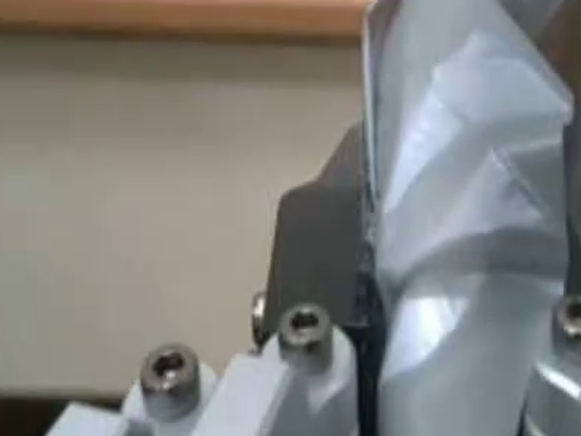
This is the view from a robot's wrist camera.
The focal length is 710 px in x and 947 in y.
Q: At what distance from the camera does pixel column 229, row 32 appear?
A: 33.5 cm
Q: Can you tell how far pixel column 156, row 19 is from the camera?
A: 33.0 cm
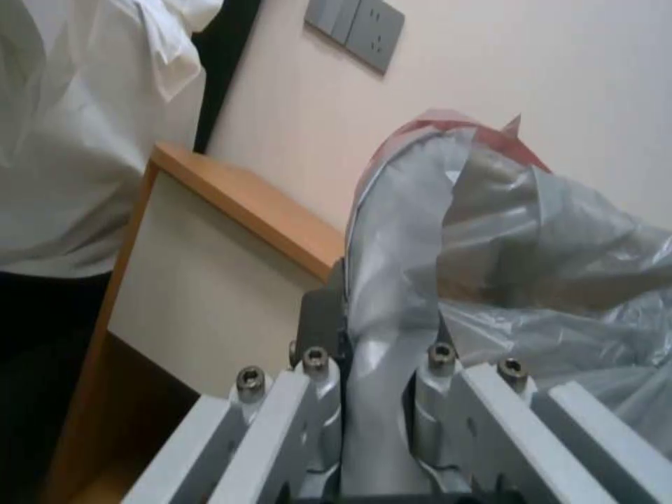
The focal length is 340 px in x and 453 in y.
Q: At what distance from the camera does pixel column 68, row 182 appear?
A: 34.3 cm
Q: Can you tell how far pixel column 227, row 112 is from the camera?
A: 65.8 cm
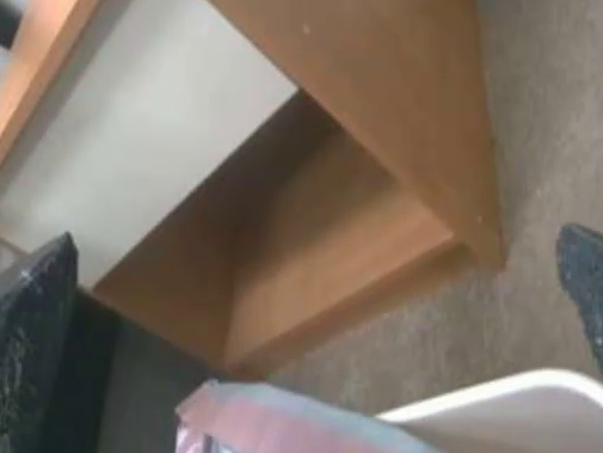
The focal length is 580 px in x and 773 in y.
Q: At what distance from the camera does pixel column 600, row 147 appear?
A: 59.7 cm
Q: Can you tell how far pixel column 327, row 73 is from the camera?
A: 48.4 cm
